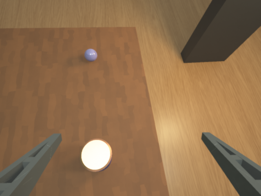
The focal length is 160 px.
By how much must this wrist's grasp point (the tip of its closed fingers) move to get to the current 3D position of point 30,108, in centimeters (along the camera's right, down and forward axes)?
(-29.9, 0.8, 39.1)

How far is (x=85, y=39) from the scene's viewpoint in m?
0.608

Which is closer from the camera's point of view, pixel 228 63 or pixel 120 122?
pixel 120 122

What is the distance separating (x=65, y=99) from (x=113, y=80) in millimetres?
163

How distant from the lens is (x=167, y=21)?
2.036 metres

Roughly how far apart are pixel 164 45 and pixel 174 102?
0.710 m

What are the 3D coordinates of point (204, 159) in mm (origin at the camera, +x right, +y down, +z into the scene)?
(638, 525, 1391)

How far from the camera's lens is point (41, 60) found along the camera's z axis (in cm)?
55.1

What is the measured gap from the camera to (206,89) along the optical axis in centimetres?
168.2

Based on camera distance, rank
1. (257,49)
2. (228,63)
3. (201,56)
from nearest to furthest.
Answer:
1. (201,56)
2. (228,63)
3. (257,49)

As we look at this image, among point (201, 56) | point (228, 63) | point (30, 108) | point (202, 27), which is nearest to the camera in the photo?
point (30, 108)

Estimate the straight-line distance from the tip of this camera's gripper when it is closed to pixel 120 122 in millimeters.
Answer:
408

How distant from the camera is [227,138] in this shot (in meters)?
1.489

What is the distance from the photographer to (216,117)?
1.566m

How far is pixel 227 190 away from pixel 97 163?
143.6 cm

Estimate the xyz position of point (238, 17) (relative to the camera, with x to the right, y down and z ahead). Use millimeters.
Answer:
(857, -643, 1283)

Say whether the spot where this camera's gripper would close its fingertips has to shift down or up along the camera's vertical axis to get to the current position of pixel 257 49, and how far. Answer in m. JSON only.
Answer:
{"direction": "up", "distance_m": 0.629}

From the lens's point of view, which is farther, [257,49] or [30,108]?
[257,49]

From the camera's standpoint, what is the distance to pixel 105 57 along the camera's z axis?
1.918 ft

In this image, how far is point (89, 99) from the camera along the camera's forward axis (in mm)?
513

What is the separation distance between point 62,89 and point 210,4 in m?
1.359

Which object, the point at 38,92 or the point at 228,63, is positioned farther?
the point at 228,63

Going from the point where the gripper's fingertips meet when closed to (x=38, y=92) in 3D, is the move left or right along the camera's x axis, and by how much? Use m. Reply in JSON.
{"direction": "left", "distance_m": 0.289}

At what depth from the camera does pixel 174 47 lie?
1.876 metres

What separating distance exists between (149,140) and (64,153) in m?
0.243

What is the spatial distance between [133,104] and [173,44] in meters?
1.602

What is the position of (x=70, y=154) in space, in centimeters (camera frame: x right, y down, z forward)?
(-16.4, 15.4, 44.1)
